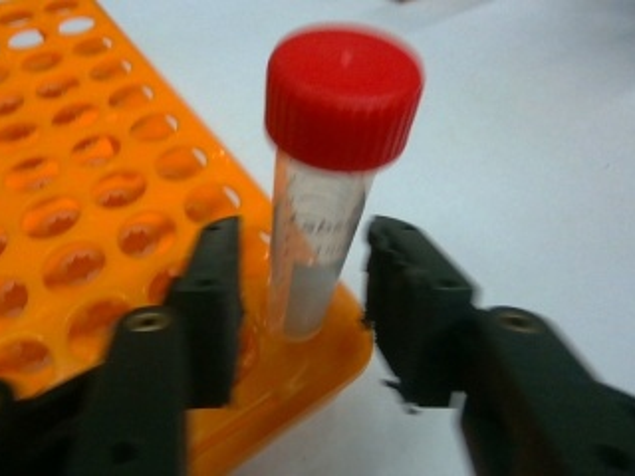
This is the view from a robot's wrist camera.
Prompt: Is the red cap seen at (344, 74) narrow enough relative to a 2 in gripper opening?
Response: yes

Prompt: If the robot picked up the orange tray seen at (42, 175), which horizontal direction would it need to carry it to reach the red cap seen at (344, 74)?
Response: right

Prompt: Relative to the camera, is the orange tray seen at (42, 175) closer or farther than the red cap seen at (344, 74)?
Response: farther

